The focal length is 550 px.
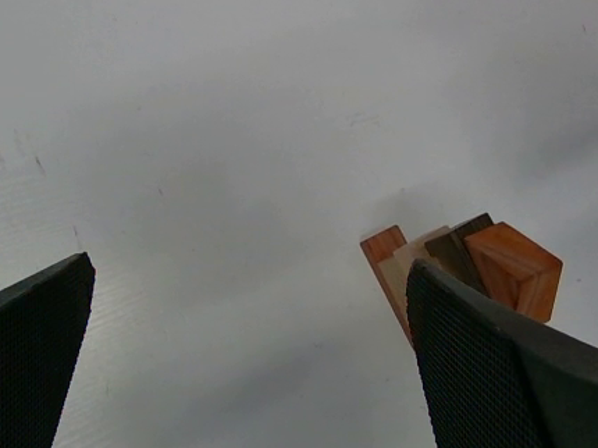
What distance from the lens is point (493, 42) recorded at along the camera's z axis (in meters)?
0.500

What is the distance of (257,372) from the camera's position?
376mm

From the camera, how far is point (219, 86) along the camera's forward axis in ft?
1.366

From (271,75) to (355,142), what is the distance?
86 millimetres

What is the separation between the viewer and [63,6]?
1.302ft

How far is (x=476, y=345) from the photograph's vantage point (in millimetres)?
100

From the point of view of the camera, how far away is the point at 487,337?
95mm

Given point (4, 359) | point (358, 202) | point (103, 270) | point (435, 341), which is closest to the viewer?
point (4, 359)

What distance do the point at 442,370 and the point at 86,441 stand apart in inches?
11.54

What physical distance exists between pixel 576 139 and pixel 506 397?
47.6 cm

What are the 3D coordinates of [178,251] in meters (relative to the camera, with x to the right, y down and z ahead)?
(-0.085, 0.019, 0.380)

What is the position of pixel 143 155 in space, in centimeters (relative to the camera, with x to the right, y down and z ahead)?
(-11.3, -5.0, 38.8)

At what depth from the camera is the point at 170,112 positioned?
40.1 centimetres

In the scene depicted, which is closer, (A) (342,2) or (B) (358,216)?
(B) (358,216)

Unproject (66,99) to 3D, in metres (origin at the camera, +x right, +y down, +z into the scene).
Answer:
(-0.169, -0.090, 0.382)

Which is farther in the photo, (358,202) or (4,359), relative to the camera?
(358,202)

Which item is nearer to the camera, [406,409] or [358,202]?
[406,409]

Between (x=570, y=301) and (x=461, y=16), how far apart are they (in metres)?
0.266

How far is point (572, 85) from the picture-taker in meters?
0.513

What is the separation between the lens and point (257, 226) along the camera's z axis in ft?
1.311

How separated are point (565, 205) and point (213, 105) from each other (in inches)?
12.23

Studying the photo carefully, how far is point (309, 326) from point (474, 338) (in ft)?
0.979

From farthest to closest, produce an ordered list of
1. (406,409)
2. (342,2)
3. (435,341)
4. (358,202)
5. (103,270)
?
(342,2) > (358,202) > (406,409) > (103,270) > (435,341)
